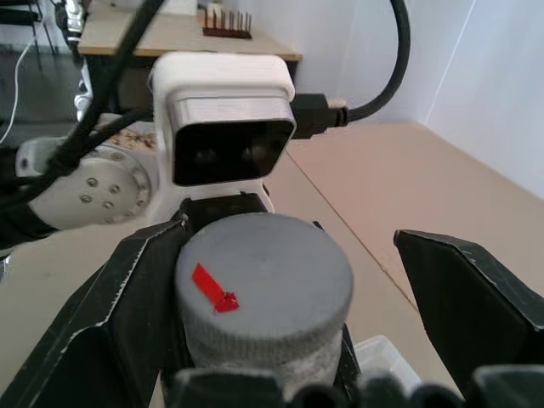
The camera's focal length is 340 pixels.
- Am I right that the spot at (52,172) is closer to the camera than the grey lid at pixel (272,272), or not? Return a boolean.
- False
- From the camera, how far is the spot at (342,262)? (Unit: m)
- About 0.093 metres.
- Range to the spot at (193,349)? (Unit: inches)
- About 3.2 inches.
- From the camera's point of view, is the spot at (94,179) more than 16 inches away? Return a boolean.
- False
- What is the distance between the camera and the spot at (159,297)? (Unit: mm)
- About 76 millimetres.
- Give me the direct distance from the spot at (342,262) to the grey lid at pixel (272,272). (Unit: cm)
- About 2.1 centimetres.
